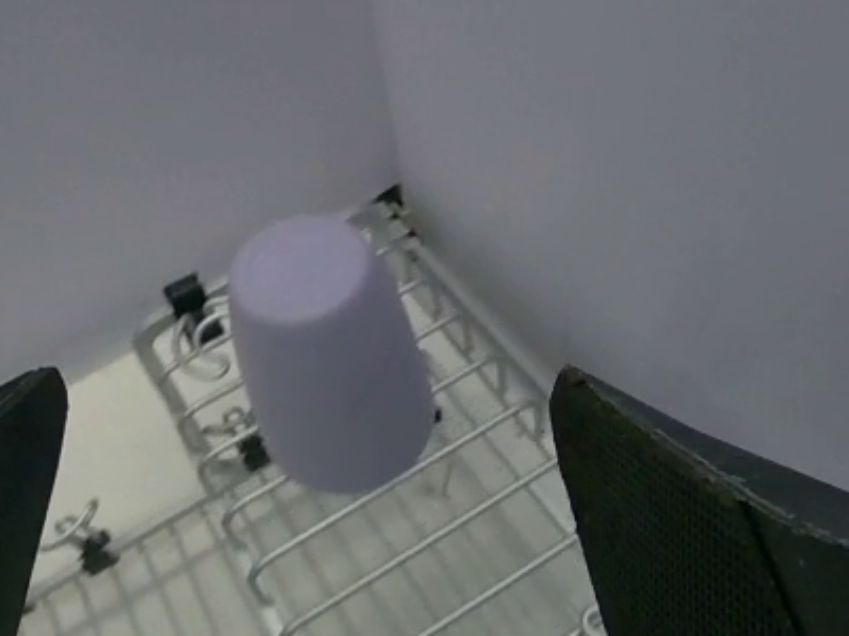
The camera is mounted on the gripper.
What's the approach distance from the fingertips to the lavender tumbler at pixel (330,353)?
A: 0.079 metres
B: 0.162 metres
A
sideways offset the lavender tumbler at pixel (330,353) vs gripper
right by 0.009 metres
